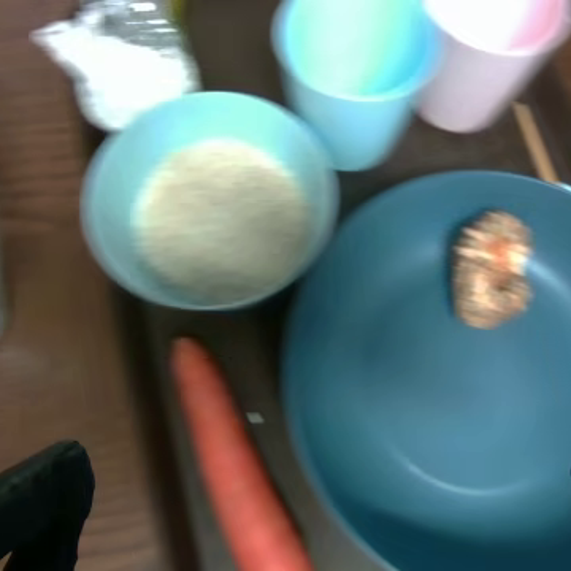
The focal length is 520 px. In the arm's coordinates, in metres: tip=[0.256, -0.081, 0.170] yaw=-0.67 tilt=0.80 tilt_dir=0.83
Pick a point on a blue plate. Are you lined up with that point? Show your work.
Blue plate: at (448, 411)
Where the gripper would land if lowered straight down: (308, 469)
Gap right in the image ≈ 0.074 m
Gap up in the image ≈ 0.031 m
Image right, in the arm's axes = (cos(yaw), sin(yaw)) = (cos(-0.67), sin(-0.67)) = (0.784, -0.621)
Image up, in the arm's axes = (-sin(yaw), cos(yaw)) = (0.621, 0.784)
Move = gap right × image right + gap up × image up = 0.074 × (0.784, -0.621) + 0.031 × (0.621, 0.784) = (0.077, -0.022) m
Goal = tip + move = (0.256, -0.081) + (0.077, -0.022) = (0.333, -0.103) m
Length of the move = √(0.077² + (-0.022)²) = 0.080 m
Lined up (within 0.02 m)? 0.080 ≥ 0.02, so no
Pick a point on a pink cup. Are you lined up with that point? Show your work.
Pink cup: at (503, 34)
Where the gripper would land if lowered straight down: (308, 469)
Gap right in the image ≈ 0.105 m
Gap up in the image ≈ 0.240 m
Image right, in the arm's axes = (cos(yaw), sin(yaw)) = (cos(-0.67), sin(-0.67)) = (0.784, -0.621)
Image up, in the arm's axes = (-sin(yaw), cos(yaw)) = (0.621, 0.784)
Move = gap right × image right + gap up × image up = 0.105 × (0.784, -0.621) + 0.240 × (0.621, 0.784) = (0.231, 0.123) m
Goal = tip + move = (0.256, -0.081) + (0.231, 0.123) = (0.487, 0.042) m
Length of the move = √(0.231² + 0.123²) = 0.262 m
Lined up (within 0.02 m)? 0.262 ≥ 0.02, so no
